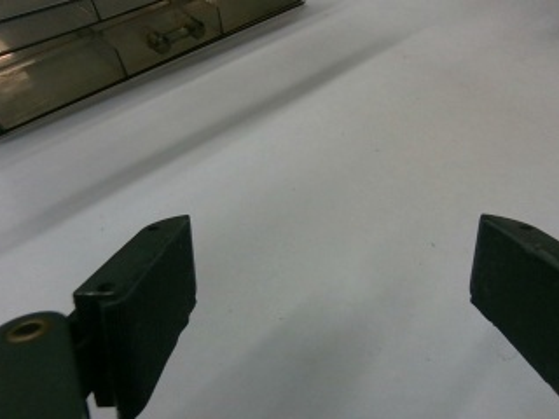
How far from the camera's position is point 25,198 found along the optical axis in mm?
182

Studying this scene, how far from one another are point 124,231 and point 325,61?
164 mm

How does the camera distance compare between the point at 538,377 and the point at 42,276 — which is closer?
the point at 538,377

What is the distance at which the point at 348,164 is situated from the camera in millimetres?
187

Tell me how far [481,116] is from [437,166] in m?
0.05

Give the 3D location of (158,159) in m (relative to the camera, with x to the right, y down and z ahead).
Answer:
(-0.061, -0.025, 0.195)

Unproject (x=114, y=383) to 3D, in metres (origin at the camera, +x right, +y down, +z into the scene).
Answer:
(-0.028, 0.029, 0.065)

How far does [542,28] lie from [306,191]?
0.783ft

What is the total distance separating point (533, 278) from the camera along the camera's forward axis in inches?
2.88

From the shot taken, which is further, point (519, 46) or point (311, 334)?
point (519, 46)

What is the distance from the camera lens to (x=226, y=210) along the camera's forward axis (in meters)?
0.17

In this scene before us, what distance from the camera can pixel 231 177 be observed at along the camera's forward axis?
0.18 m

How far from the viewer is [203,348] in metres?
0.14

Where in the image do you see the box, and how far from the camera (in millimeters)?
(62,51), 204 millimeters

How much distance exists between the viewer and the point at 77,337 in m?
0.07

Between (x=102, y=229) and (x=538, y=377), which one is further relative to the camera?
(x=102, y=229)

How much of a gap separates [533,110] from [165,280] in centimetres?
22.7

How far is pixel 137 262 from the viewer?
7.2cm
